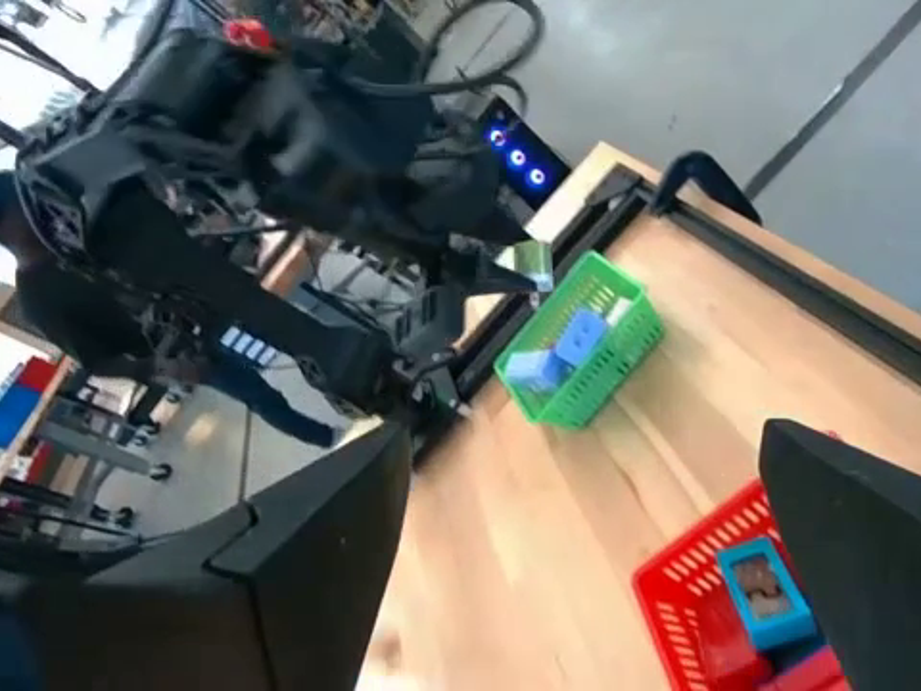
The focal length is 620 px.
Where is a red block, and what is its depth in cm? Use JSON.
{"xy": [735, 665], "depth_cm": 33.6}
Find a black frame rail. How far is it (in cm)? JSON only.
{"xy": [624, 198], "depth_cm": 68.8}
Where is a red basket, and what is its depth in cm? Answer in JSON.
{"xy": [676, 578], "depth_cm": 39.1}
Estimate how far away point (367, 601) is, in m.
0.087
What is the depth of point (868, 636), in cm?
7.8
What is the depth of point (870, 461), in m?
0.086
